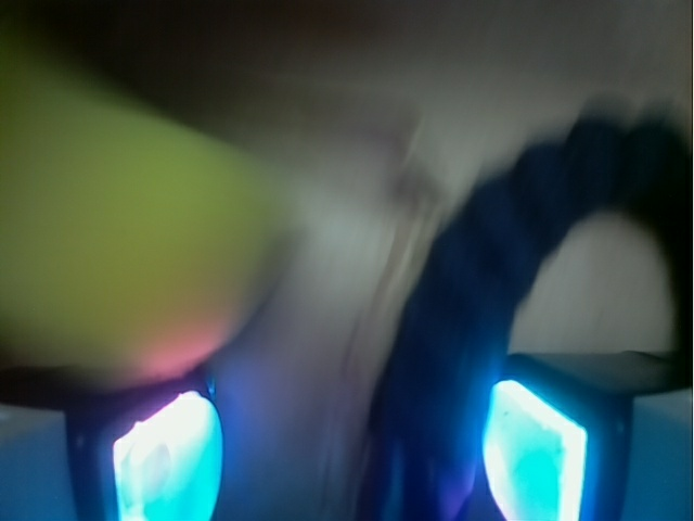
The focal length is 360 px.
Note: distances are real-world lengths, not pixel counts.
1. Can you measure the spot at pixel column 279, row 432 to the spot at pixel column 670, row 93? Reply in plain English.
My estimate is 0.104m.
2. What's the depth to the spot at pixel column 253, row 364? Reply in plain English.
It's roughly 0.064m from the lens.
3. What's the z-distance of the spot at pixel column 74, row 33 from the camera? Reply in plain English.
Roughly 0.067m.
